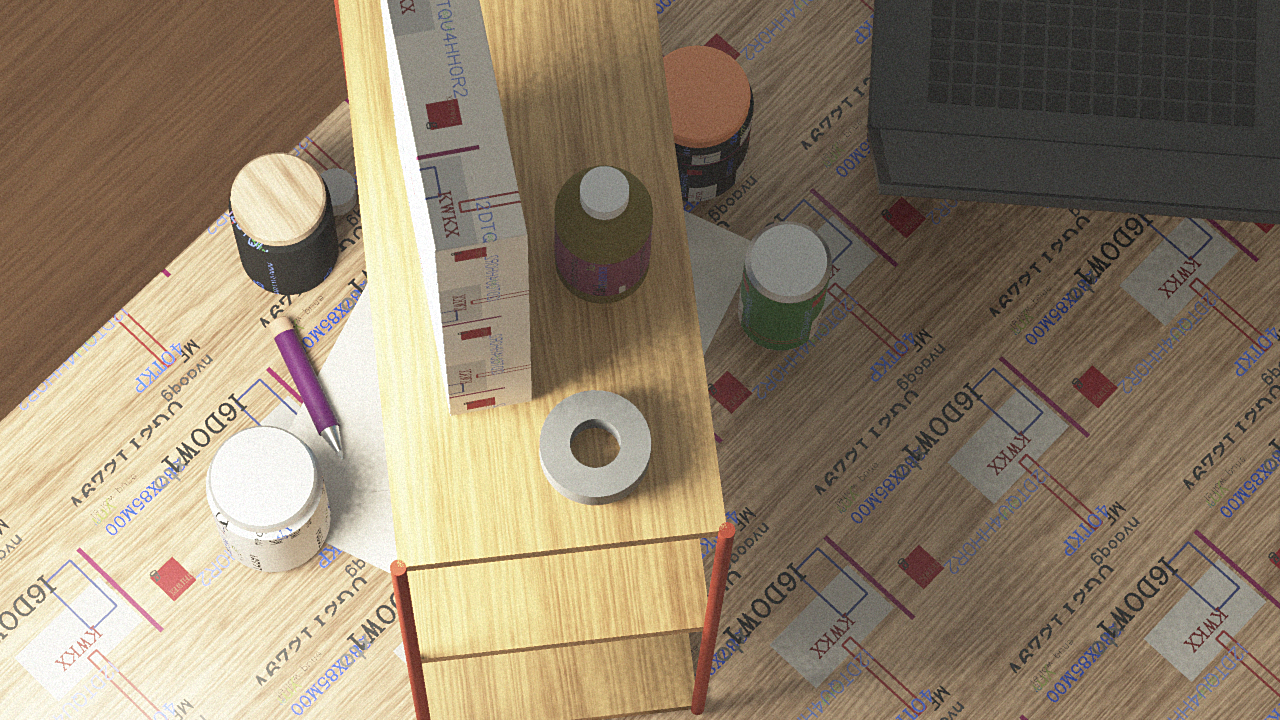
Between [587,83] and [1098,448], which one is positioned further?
[1098,448]

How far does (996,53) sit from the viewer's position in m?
2.853

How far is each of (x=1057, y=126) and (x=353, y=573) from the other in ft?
2.188

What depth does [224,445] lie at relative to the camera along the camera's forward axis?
2625 mm

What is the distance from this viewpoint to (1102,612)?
2722 mm

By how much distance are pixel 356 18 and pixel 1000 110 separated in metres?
0.707

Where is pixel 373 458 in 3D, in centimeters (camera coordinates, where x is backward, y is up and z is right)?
(-274.8, -7.7, -20.7)

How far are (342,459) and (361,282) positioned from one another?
149 millimetres

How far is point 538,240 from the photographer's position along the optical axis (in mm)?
2270

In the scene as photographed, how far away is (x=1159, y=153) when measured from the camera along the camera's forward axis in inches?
110.57

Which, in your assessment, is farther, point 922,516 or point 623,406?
point 922,516

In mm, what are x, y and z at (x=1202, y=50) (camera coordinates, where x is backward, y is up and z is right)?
(-2858, 250, 454)

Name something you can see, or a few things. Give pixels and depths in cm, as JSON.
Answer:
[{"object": "box", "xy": [462, 199], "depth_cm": 195.4}, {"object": "cap", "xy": [340, 190], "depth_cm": 279.4}]

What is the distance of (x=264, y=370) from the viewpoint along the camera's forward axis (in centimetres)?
276.9

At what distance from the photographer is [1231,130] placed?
2.837 metres

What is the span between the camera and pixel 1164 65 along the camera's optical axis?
2.854 m

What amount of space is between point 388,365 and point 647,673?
1.738ft

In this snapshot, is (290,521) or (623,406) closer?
(623,406)
